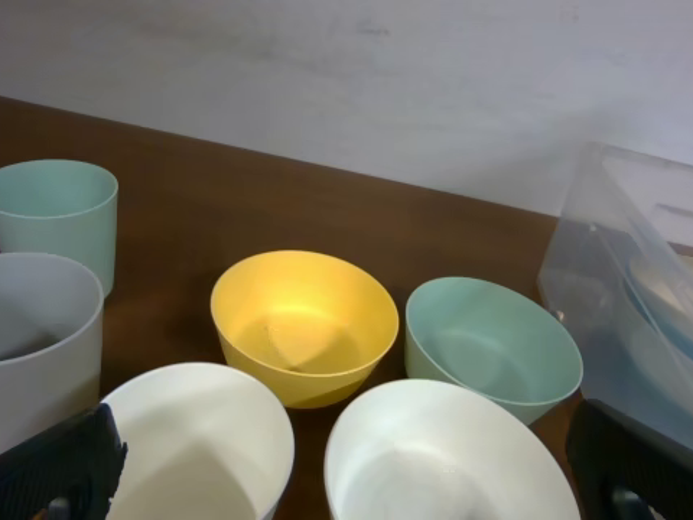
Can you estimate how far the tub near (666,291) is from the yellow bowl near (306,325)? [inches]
Approx. 8.9 in
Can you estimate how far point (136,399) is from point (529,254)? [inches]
Approx. 17.2 in
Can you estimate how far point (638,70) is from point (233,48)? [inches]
Approx. 18.2 in
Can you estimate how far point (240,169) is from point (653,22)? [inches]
Approx. 18.9 in
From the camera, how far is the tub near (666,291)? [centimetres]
Approx. 24.1 cm
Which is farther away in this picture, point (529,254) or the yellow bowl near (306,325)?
Point (529,254)
